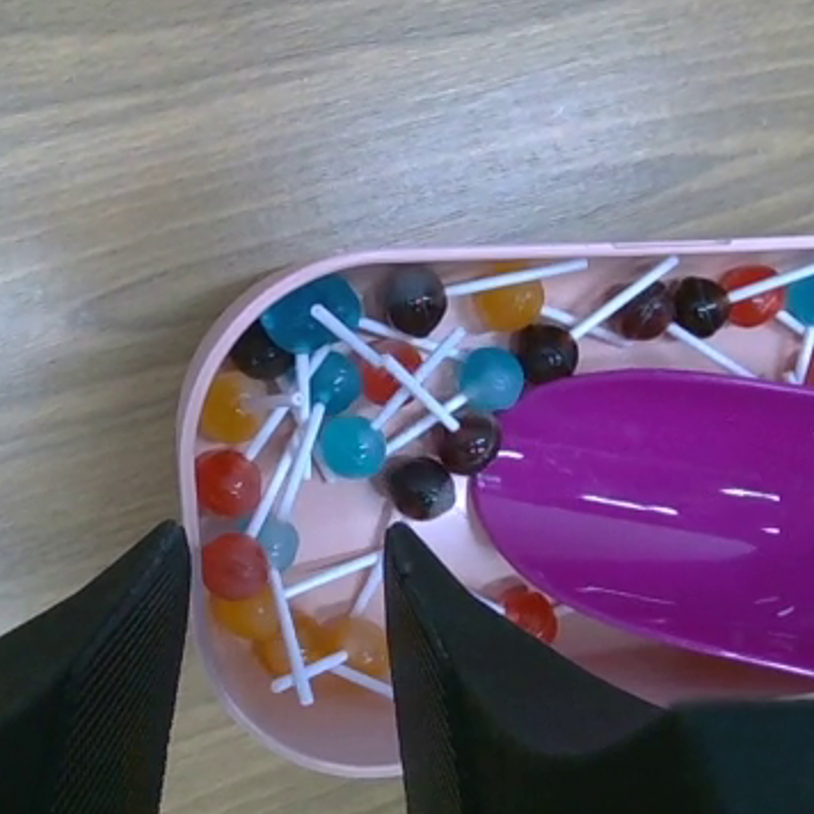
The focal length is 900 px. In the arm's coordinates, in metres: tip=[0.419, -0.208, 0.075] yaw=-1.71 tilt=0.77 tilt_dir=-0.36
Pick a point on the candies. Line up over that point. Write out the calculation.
Candies: at (353, 447)
Where the gripper would land: (250, 498)
Offset right in the picture ≈ 0.023 m
Offset up in the picture ≈ 0.009 m
Picture right, in the arm's axes = (cos(yaw), sin(yaw)) = (cos(-1.71), sin(-1.71)) = (-0.139, -0.990)
Picture up, in the arm's axes = (-sin(yaw), cos(yaw)) = (0.990, -0.139)
Move = offset right × picture right + offset up × picture up = 0.023 × (-0.139, -0.990) + 0.009 × (0.990, -0.139) = (0.006, -0.024) m
Target = tip + move = (0.419, -0.208) + (0.006, -0.024) = (0.425, -0.232) m
Distance to move = √(0.006² + (-0.024)²) = 0.025 m
Lined up already (within 0.02 m)? 0.025 ≥ 0.02, so no
